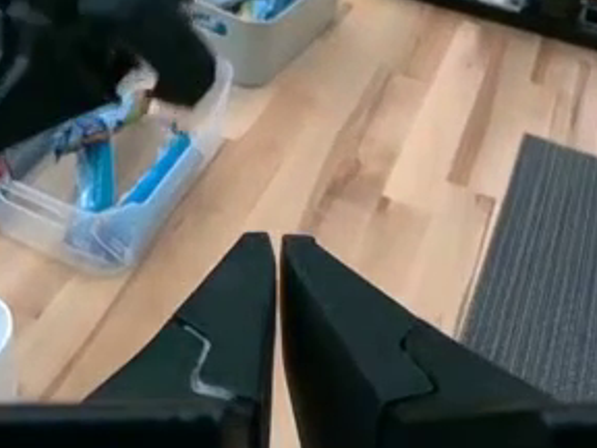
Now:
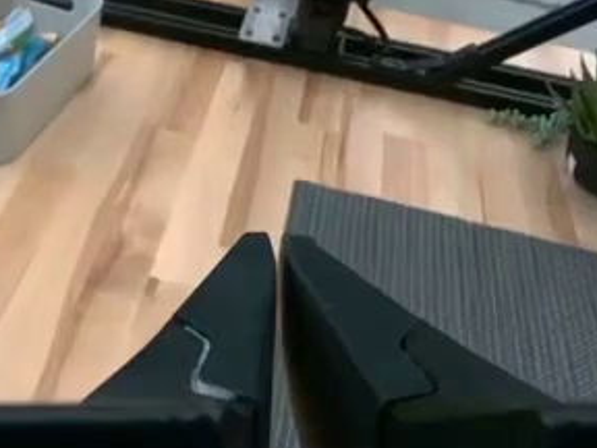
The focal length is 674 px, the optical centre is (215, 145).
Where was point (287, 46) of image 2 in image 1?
[525, 10]
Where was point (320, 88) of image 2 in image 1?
[555, 53]
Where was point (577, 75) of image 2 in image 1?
out of view
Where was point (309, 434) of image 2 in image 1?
on the gripper
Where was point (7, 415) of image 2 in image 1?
on the gripper
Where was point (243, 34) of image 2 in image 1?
out of view
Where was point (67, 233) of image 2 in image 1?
[309, 150]
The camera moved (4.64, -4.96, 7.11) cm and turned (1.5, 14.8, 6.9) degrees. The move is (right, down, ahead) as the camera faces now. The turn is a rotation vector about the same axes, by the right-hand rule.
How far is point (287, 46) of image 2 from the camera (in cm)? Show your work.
In image 1: (525, 10)
Lens distortion: small
Corrected for the turn = (525, 10) rotated by (-1.5, -14.8, -6.9) degrees = (317, 14)
Disparity in y = 14 - 46 = -32 px
Pixels from centre = 14 - 145 = -131 px
Depth = (focal length × move down - pixels from centre × move ahead) / disparity = (674 × (-4.96) - (-131) × 7.11) / (-32) = (-3343.04 - (-931.41)) / (-32) = -2411.63 / (-32) = 75.4 cm
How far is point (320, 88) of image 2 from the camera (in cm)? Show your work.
In image 1: (555, 53)
Lens distortion: small
Corrected for the turn = (555, 53) rotated by (-1.5, -14.8, -6.9) degrees = (347, 51)
Disparity in y = 51 - 88 = -37 px
Pixels from centre = 51 - 145 = -94 px
Depth = (focal length × move down - pixels from centre × move ahead) / disparity = (674 × (-4.96) - (-94) × 7.11) / (-37) = (-3343.04 - (-668.34)) / (-37) = -2674.7 / (-37) = 72.3 cm
